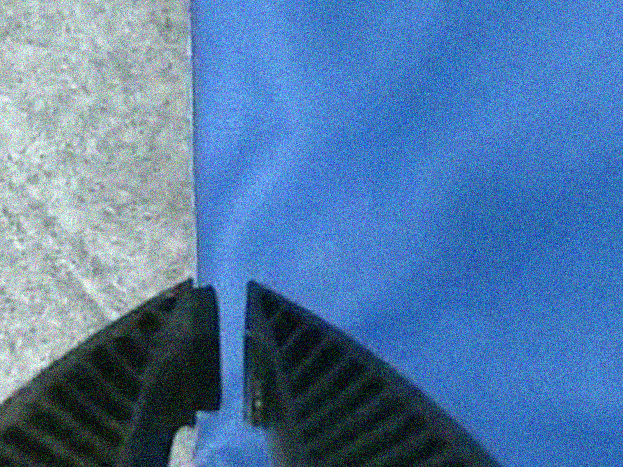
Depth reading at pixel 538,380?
Looks like 18.5 centimetres.

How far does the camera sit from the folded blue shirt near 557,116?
Roughly 17.2 centimetres.

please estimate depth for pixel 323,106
The depth is 17.0 centimetres.

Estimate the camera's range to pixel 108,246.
Pixel 108,246 sits about 21.2 centimetres away.

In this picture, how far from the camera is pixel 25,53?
Looks like 19.7 centimetres.

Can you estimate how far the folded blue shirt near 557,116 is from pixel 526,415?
Estimated: 5.9 centimetres.

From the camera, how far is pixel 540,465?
The depth is 18.6 centimetres.

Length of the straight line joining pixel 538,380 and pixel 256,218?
Approximately 6.4 centimetres.

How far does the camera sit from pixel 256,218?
Pixel 256,218 sits about 17.4 centimetres away.

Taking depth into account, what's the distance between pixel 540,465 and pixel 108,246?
approx 10.5 centimetres

